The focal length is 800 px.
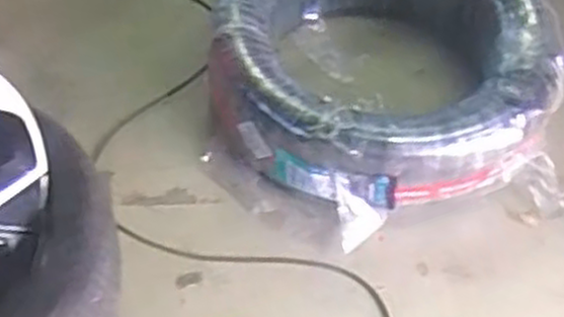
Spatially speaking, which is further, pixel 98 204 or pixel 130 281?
pixel 130 281

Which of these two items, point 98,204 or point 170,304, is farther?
point 170,304

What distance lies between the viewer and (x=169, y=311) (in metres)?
1.47

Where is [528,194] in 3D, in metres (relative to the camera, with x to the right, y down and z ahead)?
(0.485, 0.072, 1.636)

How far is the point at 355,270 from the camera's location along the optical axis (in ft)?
4.98

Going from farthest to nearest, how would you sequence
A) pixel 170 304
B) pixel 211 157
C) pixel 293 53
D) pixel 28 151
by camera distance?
pixel 293 53, pixel 211 157, pixel 170 304, pixel 28 151

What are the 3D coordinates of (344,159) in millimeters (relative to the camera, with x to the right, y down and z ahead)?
(112, 2, 1459)

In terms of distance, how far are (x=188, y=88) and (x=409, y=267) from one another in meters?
0.62

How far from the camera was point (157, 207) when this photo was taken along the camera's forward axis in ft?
5.29

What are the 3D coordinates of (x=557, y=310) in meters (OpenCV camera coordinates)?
(0.496, 0.275, 1.498)

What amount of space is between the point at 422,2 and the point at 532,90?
0.47m

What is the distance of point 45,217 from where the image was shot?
1.33 meters

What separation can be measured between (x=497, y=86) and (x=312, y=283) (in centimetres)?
50.4

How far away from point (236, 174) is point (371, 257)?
0.33m

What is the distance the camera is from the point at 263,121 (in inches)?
60.31

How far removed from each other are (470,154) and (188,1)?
870 millimetres

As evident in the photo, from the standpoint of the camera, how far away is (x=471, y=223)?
1.61 m

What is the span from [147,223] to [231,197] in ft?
0.59

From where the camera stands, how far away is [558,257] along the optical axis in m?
1.57

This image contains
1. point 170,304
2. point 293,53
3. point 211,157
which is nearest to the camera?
point 170,304

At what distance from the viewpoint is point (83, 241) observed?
50.30 inches

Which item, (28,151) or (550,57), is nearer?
(28,151)

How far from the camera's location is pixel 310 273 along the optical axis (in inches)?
59.92
